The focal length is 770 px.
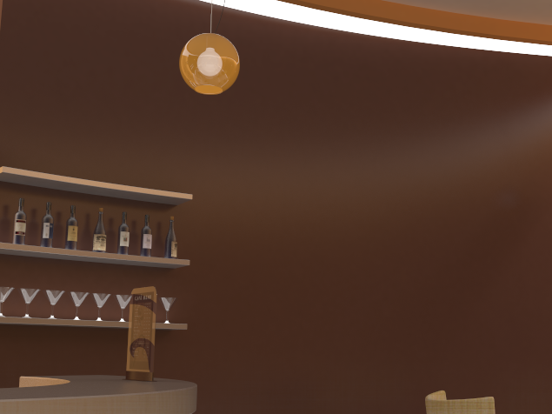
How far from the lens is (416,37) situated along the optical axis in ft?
21.4

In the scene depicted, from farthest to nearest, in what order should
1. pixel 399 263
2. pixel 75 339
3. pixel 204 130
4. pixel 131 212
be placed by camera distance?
1. pixel 399 263
2. pixel 204 130
3. pixel 131 212
4. pixel 75 339

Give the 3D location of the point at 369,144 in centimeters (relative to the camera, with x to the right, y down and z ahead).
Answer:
(75, -49, 612)

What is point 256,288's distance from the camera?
18.3 feet

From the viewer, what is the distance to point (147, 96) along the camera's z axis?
214 inches

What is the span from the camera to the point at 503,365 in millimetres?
6051

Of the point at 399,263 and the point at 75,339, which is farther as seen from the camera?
the point at 399,263

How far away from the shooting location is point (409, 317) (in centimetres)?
596

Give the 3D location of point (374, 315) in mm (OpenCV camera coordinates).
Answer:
(755, 831, 5882)

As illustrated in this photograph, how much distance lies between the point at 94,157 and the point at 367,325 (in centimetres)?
237

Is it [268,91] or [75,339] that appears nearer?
[75,339]

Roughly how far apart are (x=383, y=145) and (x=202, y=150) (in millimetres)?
1505

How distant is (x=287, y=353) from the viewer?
5.60 metres

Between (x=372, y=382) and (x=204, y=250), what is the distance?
1.63 metres

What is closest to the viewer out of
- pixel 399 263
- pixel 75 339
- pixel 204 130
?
pixel 75 339

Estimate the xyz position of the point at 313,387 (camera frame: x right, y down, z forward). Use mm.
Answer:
(275, 1325, 5629)

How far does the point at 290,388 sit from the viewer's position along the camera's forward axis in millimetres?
5569

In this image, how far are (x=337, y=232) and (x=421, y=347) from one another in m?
1.11

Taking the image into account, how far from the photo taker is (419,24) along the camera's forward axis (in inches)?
244

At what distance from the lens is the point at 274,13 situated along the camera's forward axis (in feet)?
20.1

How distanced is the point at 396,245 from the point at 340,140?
3.08ft

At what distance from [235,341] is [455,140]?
8.11 feet

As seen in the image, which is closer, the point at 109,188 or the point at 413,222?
the point at 109,188
